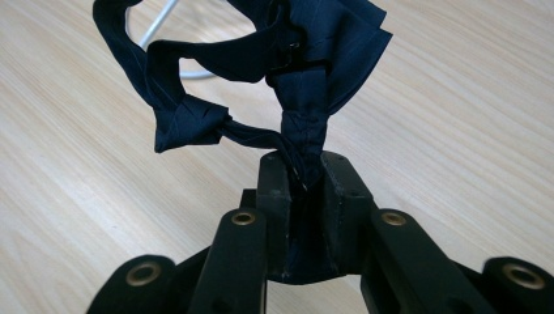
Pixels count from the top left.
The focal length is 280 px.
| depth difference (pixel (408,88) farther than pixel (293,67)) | 13.8cm |
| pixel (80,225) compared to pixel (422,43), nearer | pixel (80,225) |
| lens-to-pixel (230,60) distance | 8.7cm |
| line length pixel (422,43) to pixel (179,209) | 23.7cm |
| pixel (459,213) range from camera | 19.7cm |
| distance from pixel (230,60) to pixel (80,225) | 18.9cm |
